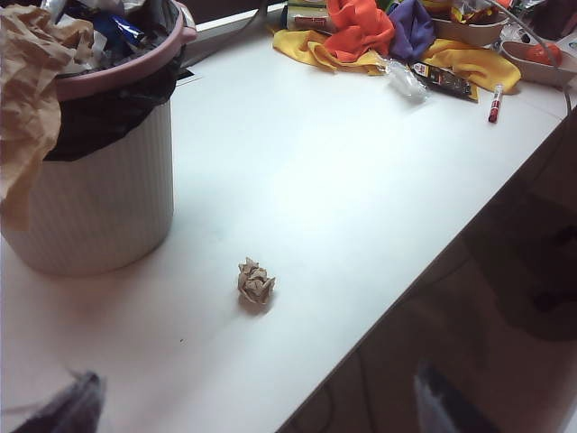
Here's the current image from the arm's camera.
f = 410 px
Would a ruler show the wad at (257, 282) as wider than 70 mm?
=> no
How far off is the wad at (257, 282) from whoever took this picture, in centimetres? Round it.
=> 47 cm
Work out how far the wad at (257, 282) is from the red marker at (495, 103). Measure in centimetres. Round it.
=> 67 cm
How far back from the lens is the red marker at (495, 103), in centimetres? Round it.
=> 85 cm
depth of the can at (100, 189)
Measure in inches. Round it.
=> 15 in
